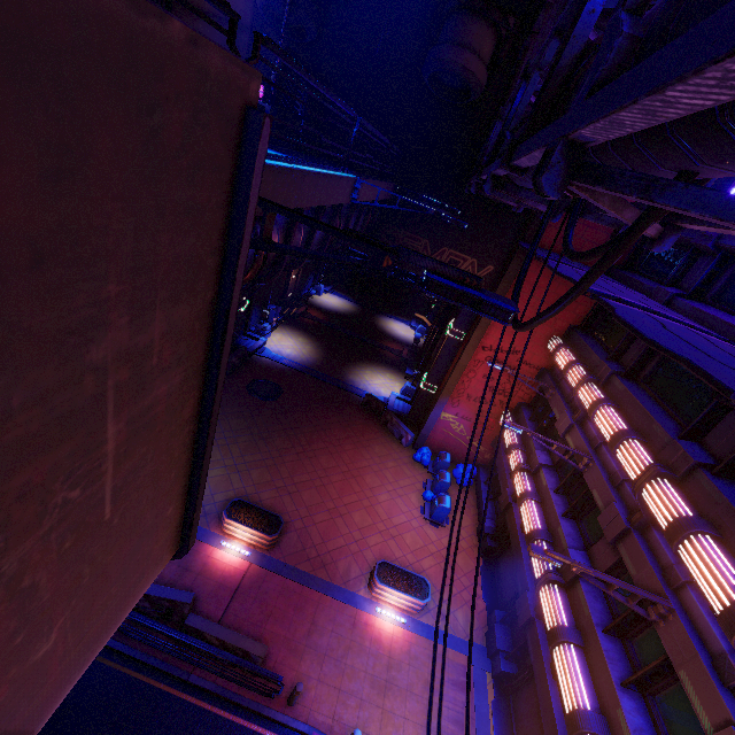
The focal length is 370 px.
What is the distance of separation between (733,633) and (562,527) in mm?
6372

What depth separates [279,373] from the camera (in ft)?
79.1

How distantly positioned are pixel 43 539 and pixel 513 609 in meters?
16.2

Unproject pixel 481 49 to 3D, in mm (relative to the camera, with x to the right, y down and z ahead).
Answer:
(4343, -12070, 13969)

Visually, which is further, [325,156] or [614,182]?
[325,156]

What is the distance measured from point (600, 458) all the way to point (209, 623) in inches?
523

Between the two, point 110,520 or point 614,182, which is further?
point 614,182

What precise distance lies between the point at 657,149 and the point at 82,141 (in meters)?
3.44

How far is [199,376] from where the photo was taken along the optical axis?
69.1 inches

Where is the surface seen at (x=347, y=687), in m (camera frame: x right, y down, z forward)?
(-0.61, 9.76, 11.22)

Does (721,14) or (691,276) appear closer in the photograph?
(721,14)

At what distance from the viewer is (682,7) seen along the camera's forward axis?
2117 millimetres

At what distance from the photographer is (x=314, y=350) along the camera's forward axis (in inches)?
1113

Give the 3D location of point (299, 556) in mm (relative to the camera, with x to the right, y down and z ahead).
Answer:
(-2635, 7285, 14172)

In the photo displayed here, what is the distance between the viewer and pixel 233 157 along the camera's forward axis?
133 centimetres

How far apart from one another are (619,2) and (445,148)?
56.7 feet

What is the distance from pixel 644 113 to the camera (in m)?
1.59

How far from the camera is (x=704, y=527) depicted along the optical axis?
7.55m

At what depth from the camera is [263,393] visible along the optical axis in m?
21.7

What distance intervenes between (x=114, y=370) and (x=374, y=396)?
22931 millimetres

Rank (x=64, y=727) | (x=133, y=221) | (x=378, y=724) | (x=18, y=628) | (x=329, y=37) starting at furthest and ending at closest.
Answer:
1. (x=329, y=37)
2. (x=378, y=724)
3. (x=64, y=727)
4. (x=18, y=628)
5. (x=133, y=221)

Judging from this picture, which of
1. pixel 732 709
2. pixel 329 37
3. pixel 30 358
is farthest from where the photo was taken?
pixel 329 37

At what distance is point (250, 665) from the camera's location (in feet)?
32.3
